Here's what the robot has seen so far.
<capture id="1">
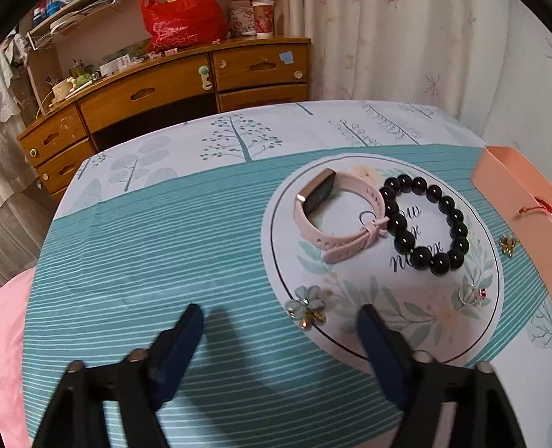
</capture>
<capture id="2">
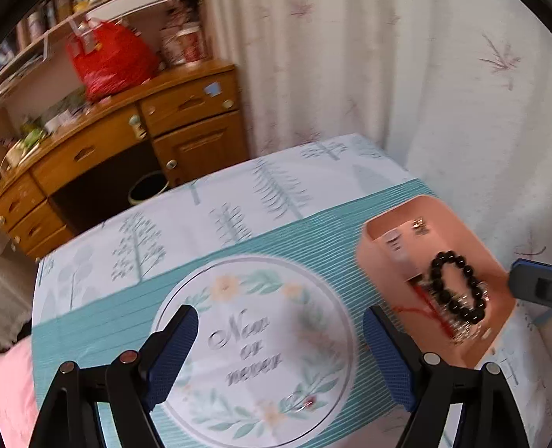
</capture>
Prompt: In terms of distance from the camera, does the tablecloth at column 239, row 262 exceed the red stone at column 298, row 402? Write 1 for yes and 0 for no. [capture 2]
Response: 1

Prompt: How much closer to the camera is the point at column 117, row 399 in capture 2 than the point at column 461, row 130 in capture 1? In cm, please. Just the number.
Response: 26.0

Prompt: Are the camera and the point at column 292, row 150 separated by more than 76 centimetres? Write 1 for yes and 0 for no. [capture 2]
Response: 0

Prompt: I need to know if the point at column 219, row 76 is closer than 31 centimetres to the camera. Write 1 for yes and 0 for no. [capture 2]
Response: 0

